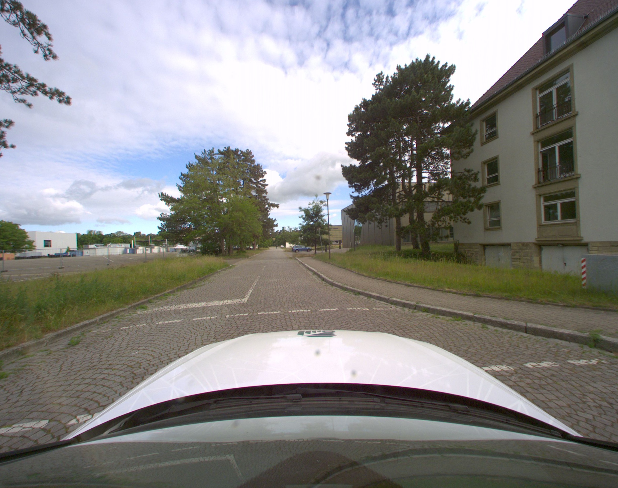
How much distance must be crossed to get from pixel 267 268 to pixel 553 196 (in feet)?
65.4

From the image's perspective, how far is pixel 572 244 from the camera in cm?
1378

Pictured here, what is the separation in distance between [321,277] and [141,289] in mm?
7007

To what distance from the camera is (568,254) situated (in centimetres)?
1400

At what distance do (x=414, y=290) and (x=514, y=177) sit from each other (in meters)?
16.0

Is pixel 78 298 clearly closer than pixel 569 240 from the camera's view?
Yes

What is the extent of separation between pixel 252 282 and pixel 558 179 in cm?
1865

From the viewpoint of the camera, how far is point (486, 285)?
6.48 metres

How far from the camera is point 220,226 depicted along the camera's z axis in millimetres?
30081

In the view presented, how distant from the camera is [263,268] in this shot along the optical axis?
16.0 meters

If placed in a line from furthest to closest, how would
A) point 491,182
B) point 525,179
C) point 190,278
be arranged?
point 491,182 > point 525,179 > point 190,278

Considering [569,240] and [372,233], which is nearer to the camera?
[569,240]

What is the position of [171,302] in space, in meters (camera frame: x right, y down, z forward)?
(-4.34, 1.80, 7.08)

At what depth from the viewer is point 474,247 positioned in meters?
20.2

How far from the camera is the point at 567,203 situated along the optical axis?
15765mm

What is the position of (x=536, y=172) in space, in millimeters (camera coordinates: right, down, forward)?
(14669, -4545, 15206)

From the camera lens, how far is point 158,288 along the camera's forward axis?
8548 millimetres

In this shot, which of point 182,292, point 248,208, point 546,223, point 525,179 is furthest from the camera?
point 248,208

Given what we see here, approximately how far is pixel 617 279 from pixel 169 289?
12.8m

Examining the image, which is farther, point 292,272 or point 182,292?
point 292,272

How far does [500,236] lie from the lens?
17.9m

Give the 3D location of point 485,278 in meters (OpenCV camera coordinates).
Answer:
(4.97, 1.02, 6.69)

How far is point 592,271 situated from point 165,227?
41397 mm
